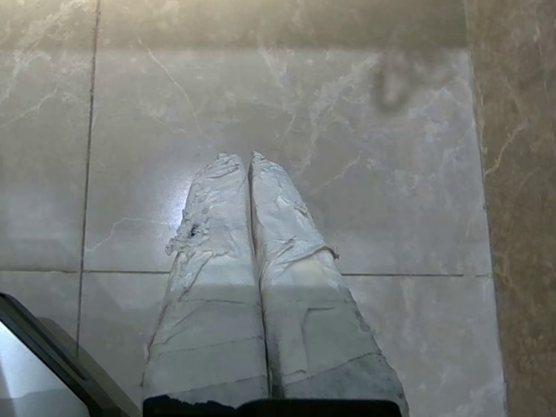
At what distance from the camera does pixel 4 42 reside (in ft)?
2.140

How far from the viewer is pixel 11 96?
25.17 inches

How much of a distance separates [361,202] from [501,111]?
21.2 centimetres

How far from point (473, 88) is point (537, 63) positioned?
13.0 cm

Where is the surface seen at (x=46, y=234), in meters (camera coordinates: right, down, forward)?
(-0.315, 0.035, 0.614)

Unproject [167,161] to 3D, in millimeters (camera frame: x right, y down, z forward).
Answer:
(-155, -66, 653)

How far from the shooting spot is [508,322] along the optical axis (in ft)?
2.169

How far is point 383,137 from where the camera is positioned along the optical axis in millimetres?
704

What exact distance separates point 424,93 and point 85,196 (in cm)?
50.4

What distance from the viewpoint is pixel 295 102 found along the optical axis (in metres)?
0.695

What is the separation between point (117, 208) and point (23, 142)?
0.552ft

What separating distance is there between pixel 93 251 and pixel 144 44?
0.311 metres

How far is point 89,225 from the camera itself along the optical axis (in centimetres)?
62.4

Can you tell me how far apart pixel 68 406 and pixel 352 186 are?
452 millimetres

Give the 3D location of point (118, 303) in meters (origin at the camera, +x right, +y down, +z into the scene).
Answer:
(-0.212, 0.127, 0.614)

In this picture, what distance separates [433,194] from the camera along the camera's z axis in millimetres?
699

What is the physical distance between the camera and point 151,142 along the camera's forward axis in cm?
65.5

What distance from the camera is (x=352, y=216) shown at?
677 millimetres
